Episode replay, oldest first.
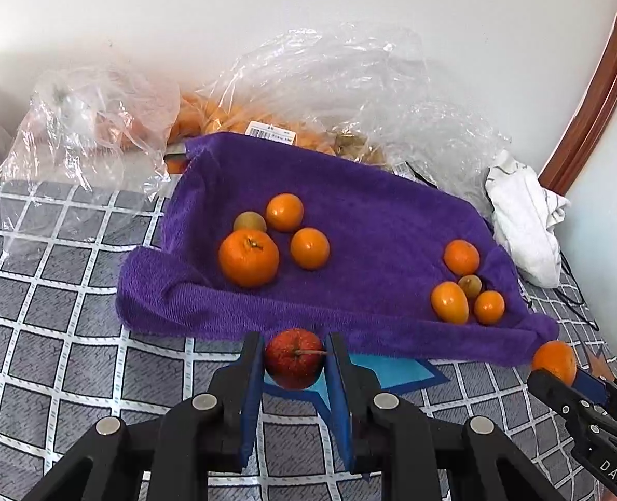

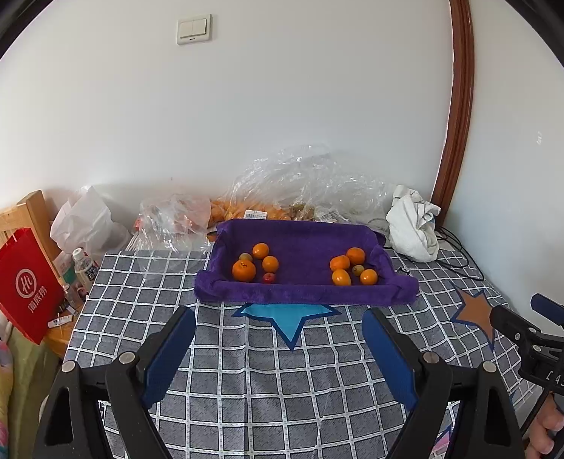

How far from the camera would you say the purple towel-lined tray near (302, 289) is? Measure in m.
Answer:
approx. 0.368 metres
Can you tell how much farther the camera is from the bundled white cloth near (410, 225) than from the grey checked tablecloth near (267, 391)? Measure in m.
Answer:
approx. 0.252 metres
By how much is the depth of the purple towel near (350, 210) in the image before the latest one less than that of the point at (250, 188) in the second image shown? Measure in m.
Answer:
0.256 metres
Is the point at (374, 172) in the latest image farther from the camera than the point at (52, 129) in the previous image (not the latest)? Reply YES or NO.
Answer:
YES
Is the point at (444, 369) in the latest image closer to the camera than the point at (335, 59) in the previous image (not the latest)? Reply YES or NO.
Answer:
YES
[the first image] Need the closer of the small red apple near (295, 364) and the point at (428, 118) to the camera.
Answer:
the small red apple near (295, 364)
